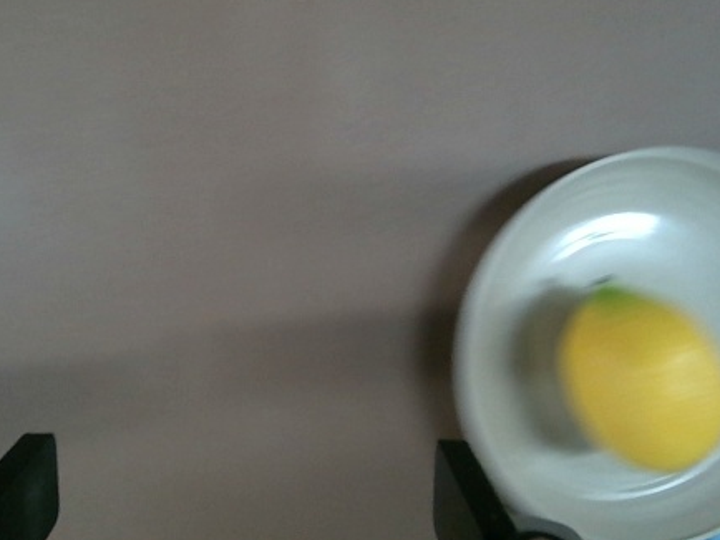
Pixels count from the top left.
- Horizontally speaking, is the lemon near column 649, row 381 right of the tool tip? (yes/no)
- Yes.
